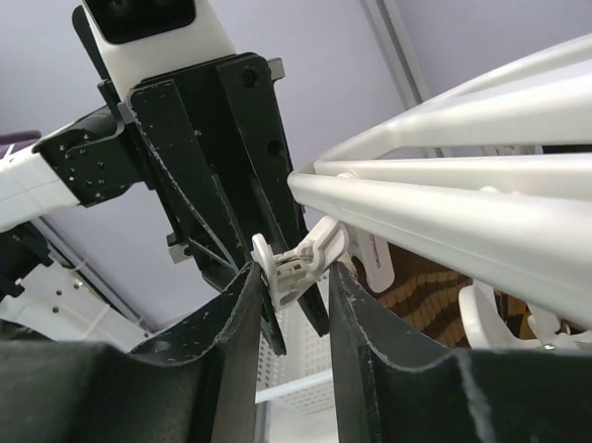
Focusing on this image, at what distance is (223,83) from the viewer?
0.552 ft

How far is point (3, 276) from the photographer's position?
1.361 feet

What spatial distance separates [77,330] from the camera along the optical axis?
458mm

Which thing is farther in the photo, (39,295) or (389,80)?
(389,80)

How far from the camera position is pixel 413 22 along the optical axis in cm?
56.1

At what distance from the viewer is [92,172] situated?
28.6 centimetres

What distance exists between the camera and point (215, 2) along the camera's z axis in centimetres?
55.1

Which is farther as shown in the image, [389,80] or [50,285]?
[389,80]

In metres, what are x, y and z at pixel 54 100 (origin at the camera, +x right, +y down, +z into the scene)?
(-0.390, -0.195, 0.629)

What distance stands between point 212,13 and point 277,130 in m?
0.061

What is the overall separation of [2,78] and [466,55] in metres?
0.724

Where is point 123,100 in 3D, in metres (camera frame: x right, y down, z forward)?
(-0.079, -0.055, 0.180)

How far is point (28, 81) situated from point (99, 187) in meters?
0.463

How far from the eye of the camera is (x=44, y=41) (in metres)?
0.583

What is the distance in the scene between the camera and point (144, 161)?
0.197 m

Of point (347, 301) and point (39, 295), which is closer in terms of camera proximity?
point (347, 301)

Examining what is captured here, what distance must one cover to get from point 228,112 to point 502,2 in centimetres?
56.5
